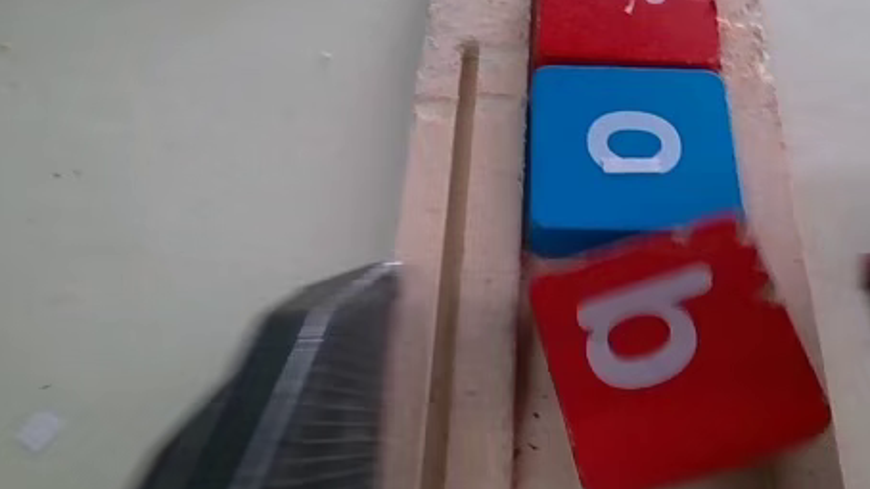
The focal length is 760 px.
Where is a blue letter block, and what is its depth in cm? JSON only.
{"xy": [631, 144], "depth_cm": 11.7}
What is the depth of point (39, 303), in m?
0.114
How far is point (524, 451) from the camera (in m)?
0.101
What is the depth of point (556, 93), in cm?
12.3
